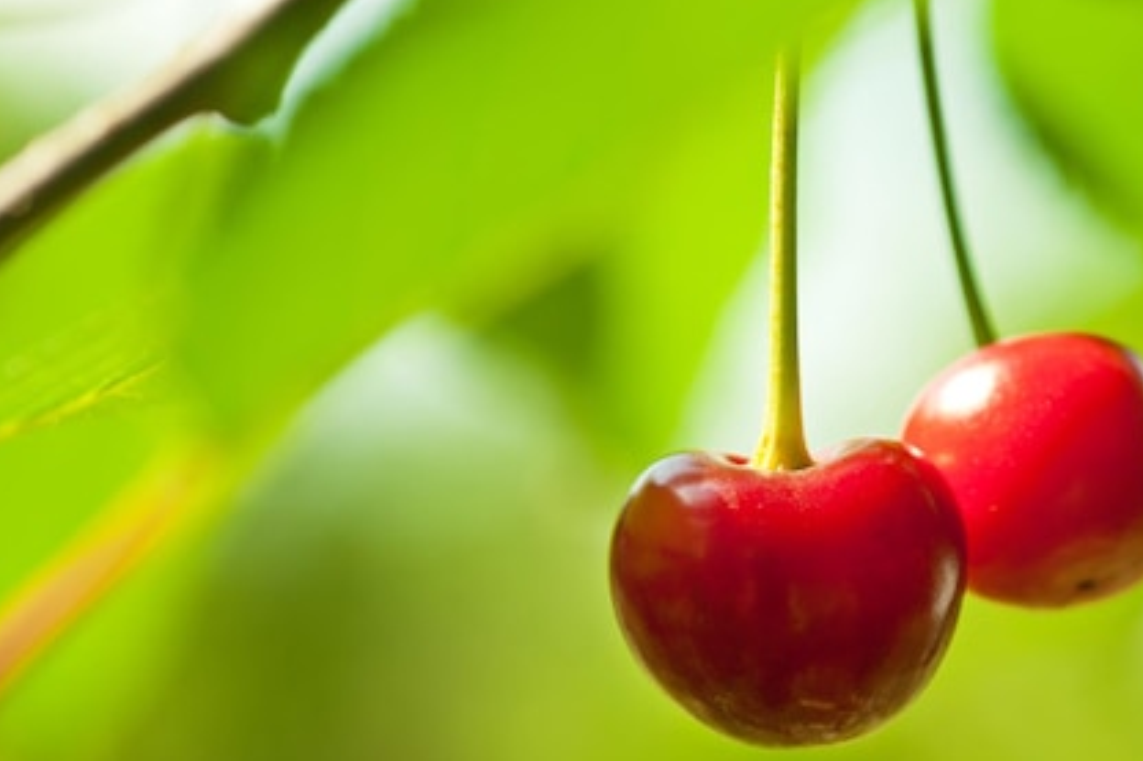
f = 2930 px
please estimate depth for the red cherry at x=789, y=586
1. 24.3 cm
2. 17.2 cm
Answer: 2
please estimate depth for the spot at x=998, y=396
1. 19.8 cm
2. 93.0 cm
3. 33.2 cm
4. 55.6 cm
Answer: 1
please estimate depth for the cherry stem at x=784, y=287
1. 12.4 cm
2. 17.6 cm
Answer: 2
